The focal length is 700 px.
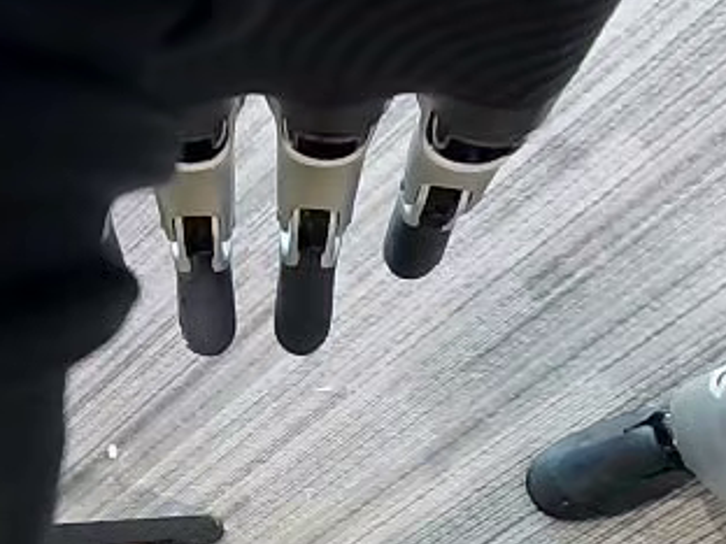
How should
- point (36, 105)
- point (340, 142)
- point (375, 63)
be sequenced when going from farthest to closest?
1. point (340, 142)
2. point (375, 63)
3. point (36, 105)

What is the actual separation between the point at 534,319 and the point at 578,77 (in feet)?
0.639

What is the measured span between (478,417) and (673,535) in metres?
0.159

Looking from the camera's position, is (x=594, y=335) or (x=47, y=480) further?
(x=594, y=335)

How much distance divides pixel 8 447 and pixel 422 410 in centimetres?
55.0

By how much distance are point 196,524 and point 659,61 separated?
1.728 feet

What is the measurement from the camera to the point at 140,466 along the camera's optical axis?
658 millimetres

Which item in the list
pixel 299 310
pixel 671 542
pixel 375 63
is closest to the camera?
pixel 375 63

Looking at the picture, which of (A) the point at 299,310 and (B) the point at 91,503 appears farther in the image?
(B) the point at 91,503

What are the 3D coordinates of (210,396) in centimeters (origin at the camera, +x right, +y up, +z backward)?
(-14.6, -11.8, -65.1)

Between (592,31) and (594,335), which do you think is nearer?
(592,31)

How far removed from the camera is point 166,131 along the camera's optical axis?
65 millimetres

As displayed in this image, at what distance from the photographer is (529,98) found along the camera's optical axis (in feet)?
0.339

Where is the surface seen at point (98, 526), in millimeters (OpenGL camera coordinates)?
(-199, -191, -489)

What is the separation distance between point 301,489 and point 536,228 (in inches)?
11.56

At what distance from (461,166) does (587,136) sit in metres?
0.487

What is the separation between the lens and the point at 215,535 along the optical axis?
1.986 feet

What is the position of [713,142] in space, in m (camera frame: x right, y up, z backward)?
(0.250, 0.090, -0.569)

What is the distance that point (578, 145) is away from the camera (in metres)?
0.600

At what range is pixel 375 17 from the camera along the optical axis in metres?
0.075

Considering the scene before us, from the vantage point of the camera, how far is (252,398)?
63.7 cm

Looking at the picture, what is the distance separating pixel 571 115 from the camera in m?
0.608

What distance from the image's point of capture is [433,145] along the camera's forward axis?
14.1 centimetres
